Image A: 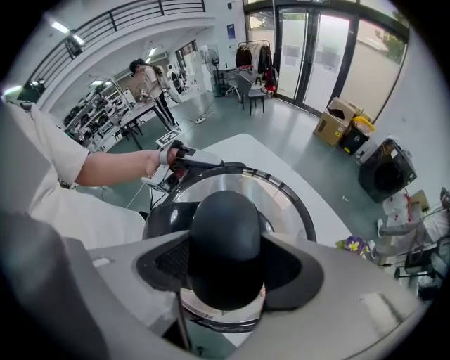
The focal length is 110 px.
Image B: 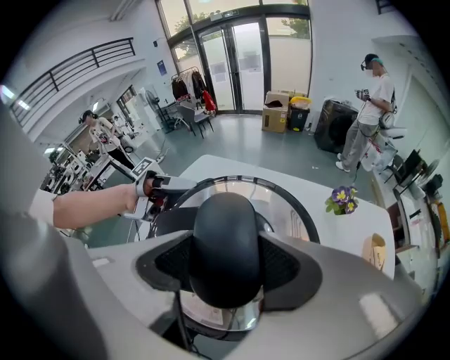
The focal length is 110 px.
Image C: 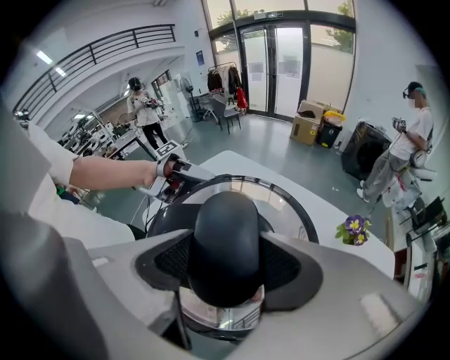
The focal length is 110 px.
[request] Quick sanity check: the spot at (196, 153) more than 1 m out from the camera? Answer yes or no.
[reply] Yes
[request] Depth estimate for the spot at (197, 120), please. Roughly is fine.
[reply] Roughly 3.3 m.
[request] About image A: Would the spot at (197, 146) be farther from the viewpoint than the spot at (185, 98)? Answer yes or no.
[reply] No
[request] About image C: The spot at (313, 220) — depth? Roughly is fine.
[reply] Approximately 0.3 m.
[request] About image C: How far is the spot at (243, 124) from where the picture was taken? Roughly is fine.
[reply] It's about 2.6 m away.
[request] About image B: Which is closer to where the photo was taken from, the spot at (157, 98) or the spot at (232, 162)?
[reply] I'd say the spot at (232, 162).
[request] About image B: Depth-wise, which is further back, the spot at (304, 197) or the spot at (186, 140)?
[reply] The spot at (186, 140), by depth.
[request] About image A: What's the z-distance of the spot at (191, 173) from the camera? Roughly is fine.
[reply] About 0.2 m from the camera.
